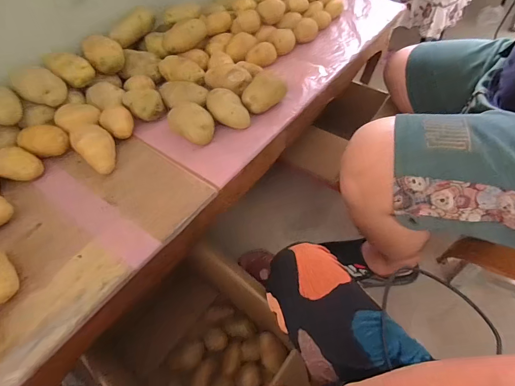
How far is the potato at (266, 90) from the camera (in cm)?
60.3
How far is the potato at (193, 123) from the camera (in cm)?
55.7
